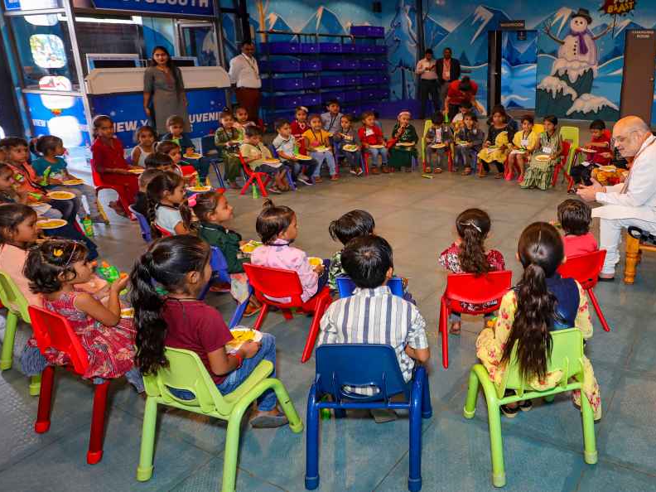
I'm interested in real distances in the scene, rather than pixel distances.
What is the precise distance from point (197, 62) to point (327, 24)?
5183mm

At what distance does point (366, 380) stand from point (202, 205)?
6.59 feet

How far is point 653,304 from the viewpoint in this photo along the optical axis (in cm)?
356

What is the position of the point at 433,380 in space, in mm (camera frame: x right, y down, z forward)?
(572, 729, 2858)

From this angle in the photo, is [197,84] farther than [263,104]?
No

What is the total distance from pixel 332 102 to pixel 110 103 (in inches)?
133

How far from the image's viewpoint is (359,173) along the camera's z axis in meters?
8.14

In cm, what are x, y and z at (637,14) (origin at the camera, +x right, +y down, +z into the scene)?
(653, -488, 1104)

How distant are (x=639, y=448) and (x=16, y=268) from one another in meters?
3.18

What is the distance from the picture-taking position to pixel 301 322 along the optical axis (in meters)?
3.58

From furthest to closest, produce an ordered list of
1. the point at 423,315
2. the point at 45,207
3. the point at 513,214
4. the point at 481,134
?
the point at 481,134, the point at 513,214, the point at 45,207, the point at 423,315

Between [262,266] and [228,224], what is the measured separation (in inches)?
117

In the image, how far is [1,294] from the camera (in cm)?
299

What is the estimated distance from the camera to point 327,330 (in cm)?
213

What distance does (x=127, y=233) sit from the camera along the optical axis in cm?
576

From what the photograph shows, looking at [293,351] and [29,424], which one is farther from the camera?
[293,351]

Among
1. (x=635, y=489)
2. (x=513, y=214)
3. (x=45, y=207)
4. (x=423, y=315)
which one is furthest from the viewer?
(x=513, y=214)

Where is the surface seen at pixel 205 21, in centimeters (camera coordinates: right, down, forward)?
(-229, -420, 999)

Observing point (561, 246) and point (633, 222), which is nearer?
point (561, 246)

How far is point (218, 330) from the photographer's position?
199 centimetres

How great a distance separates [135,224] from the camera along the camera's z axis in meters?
6.10

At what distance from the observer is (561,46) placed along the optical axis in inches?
479

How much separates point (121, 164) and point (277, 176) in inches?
78.4
